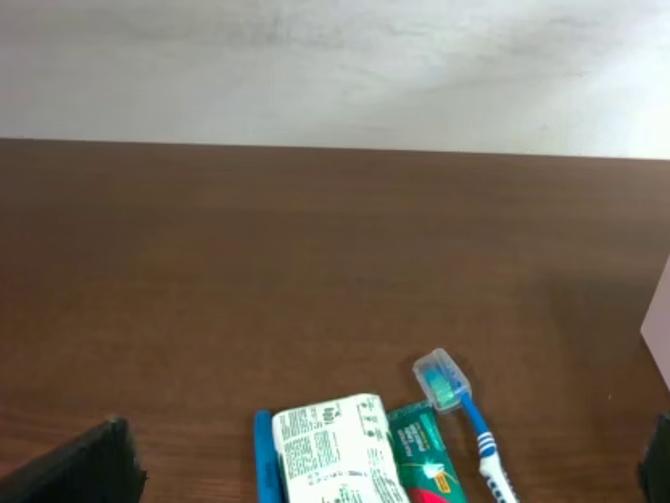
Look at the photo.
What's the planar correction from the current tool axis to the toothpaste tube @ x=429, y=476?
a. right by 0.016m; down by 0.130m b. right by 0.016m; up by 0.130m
a
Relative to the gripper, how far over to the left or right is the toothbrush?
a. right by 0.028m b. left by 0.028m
a
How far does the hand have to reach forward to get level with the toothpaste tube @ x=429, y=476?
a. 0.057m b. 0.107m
b
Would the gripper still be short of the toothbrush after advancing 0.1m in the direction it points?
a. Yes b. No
a
